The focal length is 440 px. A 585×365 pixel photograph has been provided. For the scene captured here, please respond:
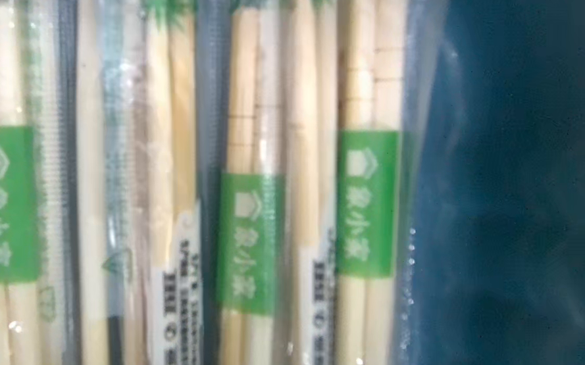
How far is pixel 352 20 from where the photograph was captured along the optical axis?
8.8 cm

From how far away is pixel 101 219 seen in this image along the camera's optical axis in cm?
7.6

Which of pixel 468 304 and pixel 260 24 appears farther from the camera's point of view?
pixel 468 304

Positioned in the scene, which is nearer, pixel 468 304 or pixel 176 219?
pixel 176 219

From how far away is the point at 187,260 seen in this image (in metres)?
0.08

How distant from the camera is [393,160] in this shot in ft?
0.30

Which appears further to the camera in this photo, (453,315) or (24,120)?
(453,315)

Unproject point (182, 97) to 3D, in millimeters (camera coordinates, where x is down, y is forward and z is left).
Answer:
(-15, 78, 20)

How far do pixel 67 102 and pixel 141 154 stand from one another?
0.02 metres

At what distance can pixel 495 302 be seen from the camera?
4.09 inches

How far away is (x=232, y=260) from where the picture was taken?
0.09 m

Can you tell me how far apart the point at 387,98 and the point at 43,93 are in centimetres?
6.4

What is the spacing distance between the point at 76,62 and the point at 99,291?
4.0 cm

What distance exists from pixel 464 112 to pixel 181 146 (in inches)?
2.25

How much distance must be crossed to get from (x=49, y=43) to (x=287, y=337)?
0.228 feet

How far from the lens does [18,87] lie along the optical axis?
2.71 inches

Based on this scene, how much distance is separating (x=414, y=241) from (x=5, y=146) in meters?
0.09

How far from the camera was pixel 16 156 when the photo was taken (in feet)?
0.23

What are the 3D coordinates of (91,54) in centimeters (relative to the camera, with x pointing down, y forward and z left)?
(-2.2, 7.2, 3.6)

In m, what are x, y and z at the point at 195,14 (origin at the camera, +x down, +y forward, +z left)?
(-0.029, 0.079, 0.018)

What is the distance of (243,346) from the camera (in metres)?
0.09
